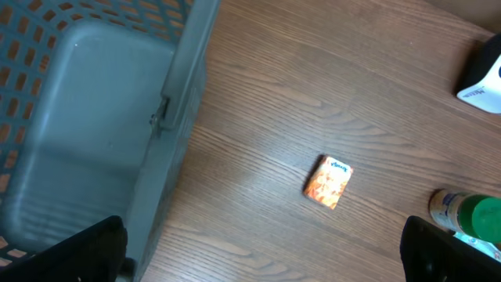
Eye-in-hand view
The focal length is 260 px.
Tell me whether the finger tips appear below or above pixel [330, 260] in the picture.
In the picture, the finger tips are above pixel [330, 260].

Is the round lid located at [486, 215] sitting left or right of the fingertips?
Confirmed: right.

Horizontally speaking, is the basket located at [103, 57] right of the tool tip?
No.

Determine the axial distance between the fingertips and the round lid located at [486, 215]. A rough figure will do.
Close to 8 inches.

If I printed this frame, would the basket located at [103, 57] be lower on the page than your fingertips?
No.

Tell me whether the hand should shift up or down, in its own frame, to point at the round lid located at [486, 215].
Go down.

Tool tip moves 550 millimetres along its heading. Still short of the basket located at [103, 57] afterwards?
No.

